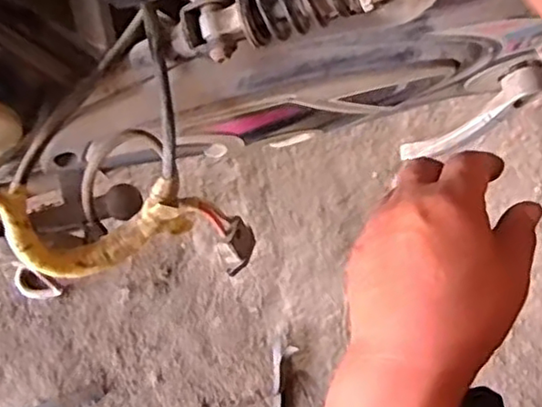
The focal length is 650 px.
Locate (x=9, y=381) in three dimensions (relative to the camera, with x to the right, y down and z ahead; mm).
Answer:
(-308, 214, 798)

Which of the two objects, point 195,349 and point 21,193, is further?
point 195,349

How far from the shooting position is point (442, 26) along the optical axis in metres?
0.45

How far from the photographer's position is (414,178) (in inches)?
13.46

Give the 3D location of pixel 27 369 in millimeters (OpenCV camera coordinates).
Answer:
(-288, 200, 802)

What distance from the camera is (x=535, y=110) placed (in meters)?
0.83

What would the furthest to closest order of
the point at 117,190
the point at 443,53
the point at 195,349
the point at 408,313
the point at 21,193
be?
the point at 195,349 → the point at 117,190 → the point at 443,53 → the point at 21,193 → the point at 408,313

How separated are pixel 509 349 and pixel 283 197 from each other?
33.7cm

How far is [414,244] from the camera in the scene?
0.981ft

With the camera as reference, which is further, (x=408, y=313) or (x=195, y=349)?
(x=195, y=349)

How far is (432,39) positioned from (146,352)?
516 millimetres

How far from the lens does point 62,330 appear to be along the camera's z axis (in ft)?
2.66

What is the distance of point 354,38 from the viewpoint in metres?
0.45

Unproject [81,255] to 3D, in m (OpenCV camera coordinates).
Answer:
(-0.127, 0.036, 0.457)

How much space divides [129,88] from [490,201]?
0.52m

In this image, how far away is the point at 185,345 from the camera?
0.79 meters

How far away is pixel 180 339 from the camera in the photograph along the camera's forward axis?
31.27 inches

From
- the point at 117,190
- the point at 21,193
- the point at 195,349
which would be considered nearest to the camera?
the point at 21,193

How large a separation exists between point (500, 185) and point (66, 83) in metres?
0.56

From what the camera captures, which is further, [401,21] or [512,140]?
[512,140]

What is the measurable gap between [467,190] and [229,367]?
534 mm

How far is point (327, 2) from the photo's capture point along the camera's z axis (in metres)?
0.39

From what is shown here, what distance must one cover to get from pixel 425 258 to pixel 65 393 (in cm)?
61.9
